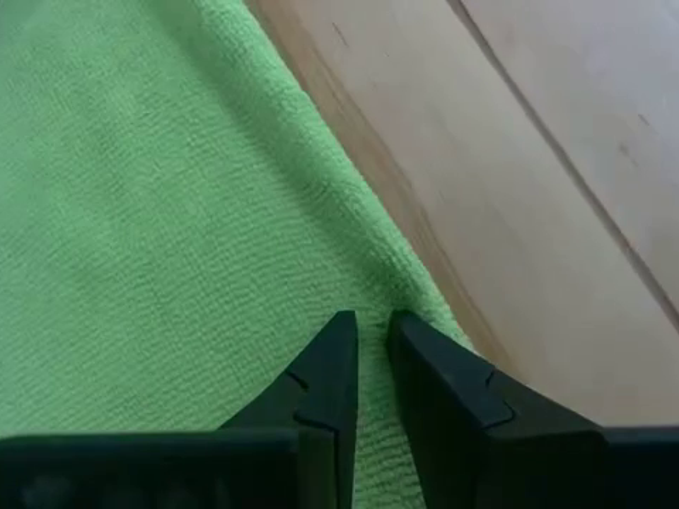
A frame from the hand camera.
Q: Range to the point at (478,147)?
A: Roughly 106 millimeters
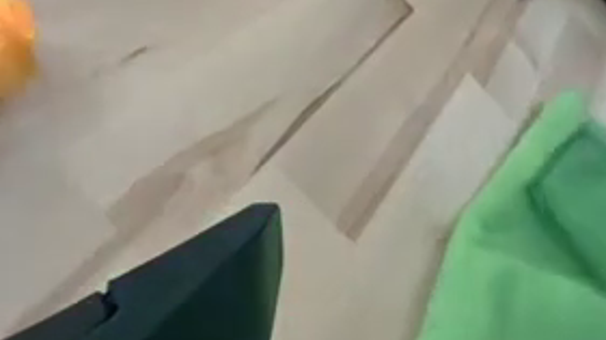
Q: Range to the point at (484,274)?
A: Roughly 292 millimeters
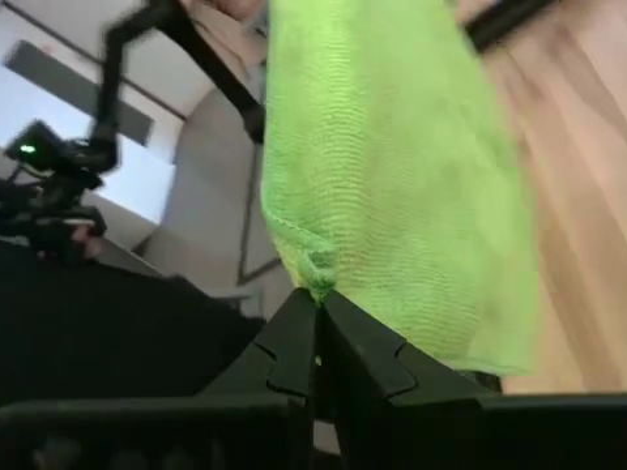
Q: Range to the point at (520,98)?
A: Roughly 561 millimeters
